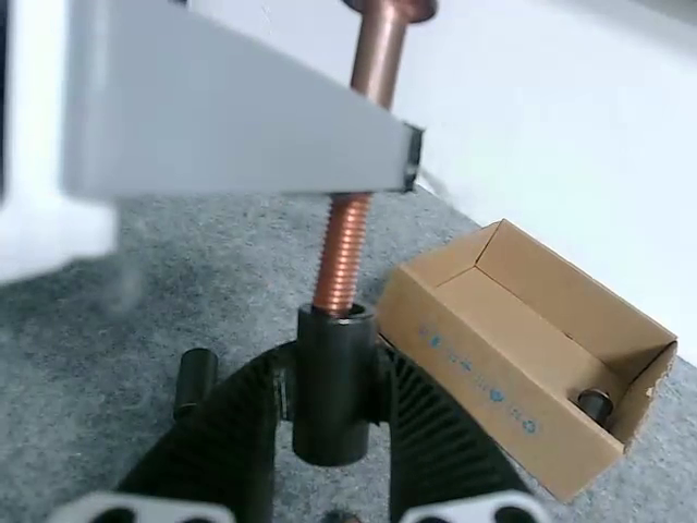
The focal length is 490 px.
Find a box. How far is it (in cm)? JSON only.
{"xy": [516, 331], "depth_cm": 36.6}
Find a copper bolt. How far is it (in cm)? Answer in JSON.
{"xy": [386, 16], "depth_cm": 10.0}
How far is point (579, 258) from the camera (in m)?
0.448
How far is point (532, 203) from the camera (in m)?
0.460
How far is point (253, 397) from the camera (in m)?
0.097
